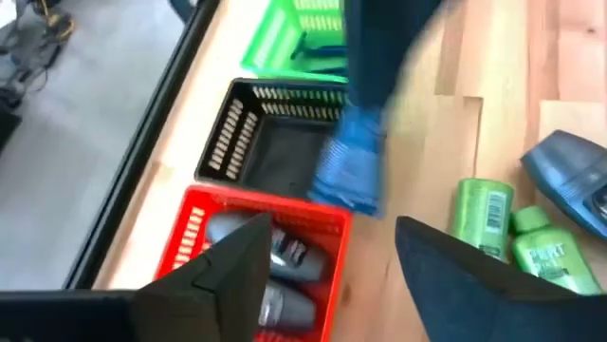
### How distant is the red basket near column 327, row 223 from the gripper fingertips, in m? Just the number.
0.140

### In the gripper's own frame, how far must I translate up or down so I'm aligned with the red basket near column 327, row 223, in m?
0.067 down

